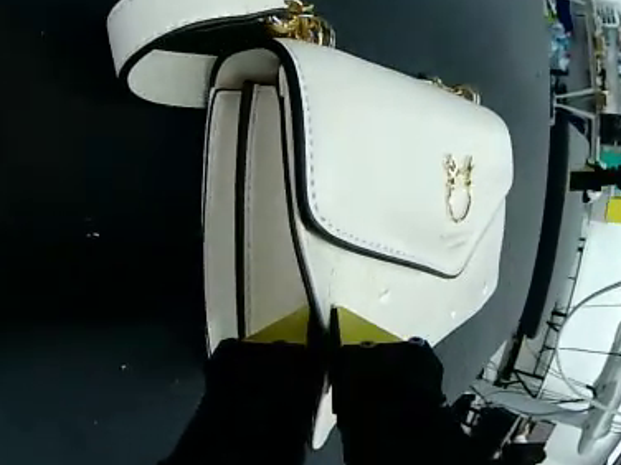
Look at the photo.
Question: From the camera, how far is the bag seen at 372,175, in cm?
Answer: The bag seen at 372,175 sits about 11.3 cm away.

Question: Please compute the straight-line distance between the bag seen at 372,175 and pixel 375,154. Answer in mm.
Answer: Approximately 7 mm.

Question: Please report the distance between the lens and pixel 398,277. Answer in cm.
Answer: Pixel 398,277 sits about 13.6 cm away.

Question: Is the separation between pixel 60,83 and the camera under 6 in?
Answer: Yes

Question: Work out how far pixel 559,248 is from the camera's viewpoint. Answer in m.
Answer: Looks like 0.882 m.

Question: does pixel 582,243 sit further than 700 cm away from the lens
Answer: No

